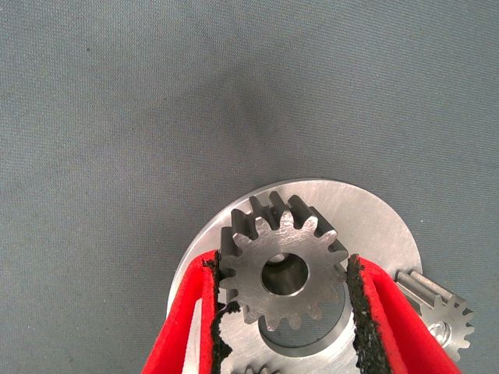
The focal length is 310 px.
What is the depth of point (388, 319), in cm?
7.8
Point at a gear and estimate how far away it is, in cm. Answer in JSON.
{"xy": [281, 251], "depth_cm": 9.3}
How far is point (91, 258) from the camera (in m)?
0.137
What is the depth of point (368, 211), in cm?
15.3
